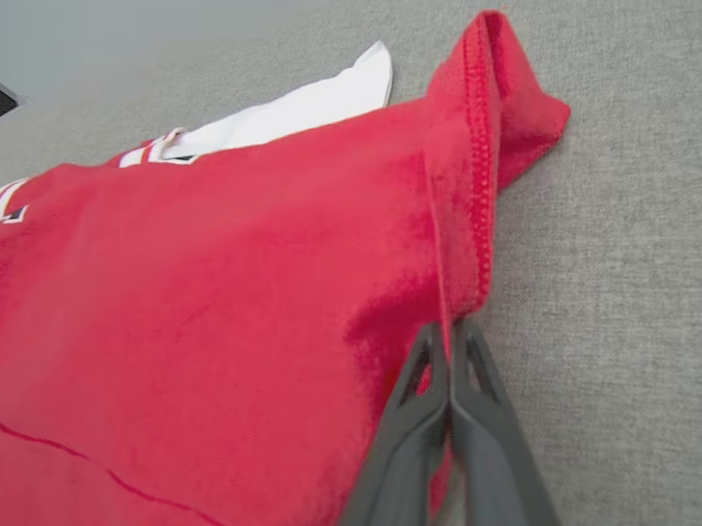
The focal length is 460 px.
### I'm trying to tell which is farther from the camera, the spot at pixel (38, 524) or the spot at pixel (621, 488).
the spot at pixel (38, 524)

### I'm trying to tell which is farther from the camera, the spot at pixel (99, 23) or the spot at pixel (192, 274).
the spot at pixel (99, 23)

### I'm trying to tell which is farther from the camera, the spot at pixel (32, 495) or the spot at pixel (383, 233).
the spot at pixel (32, 495)

### Could you estimate how far the spot at pixel (684, 305) is from the camera (m)?
roughly 0.104 meters

